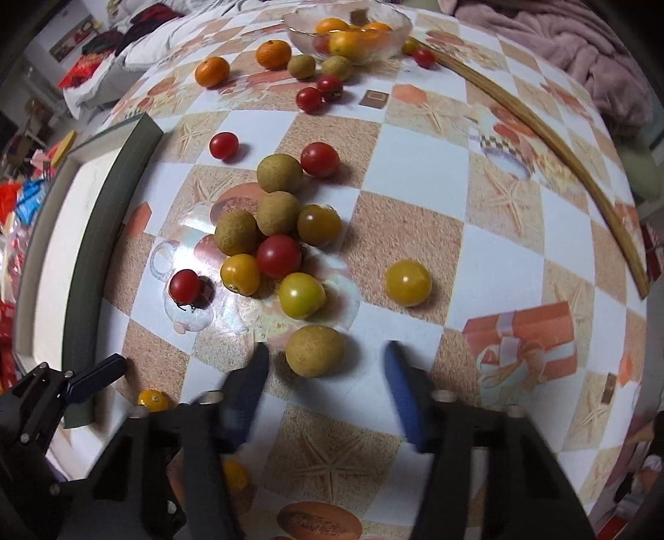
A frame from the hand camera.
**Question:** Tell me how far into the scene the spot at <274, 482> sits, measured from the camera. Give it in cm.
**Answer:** 11.3

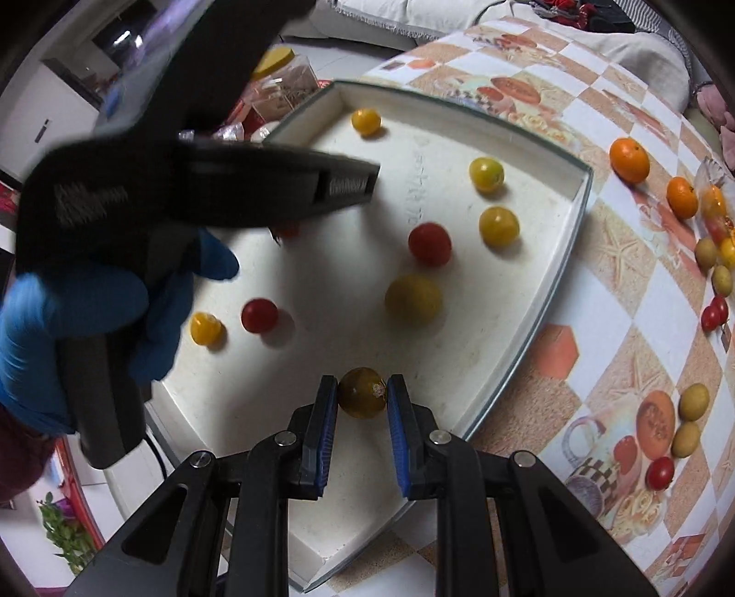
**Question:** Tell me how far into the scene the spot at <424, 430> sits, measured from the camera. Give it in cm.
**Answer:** 8.3

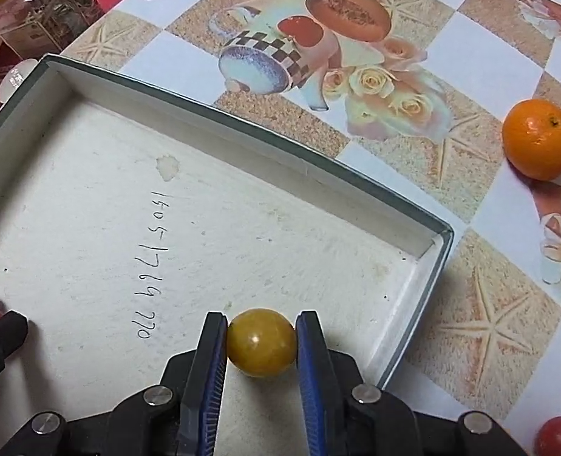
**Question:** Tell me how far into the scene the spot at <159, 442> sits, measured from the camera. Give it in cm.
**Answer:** 6.5

